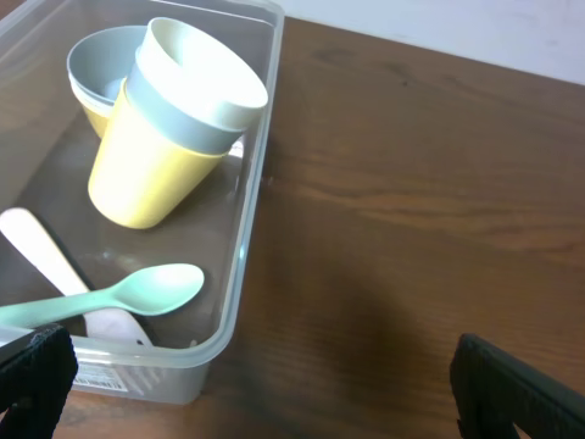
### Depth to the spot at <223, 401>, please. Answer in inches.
8.8

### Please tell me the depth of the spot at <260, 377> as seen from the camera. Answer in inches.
9.3

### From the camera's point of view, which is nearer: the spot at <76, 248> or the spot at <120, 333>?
spot at <120, 333>

